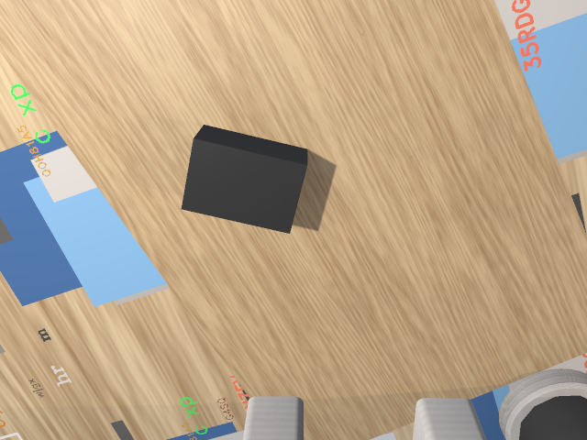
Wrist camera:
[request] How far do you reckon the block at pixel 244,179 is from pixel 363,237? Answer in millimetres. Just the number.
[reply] 108
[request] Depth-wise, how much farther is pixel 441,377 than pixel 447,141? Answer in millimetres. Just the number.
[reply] 75
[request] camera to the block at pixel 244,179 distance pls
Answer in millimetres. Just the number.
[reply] 359
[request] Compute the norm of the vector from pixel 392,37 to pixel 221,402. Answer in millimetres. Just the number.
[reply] 321
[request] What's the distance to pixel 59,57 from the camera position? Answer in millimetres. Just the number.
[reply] 370
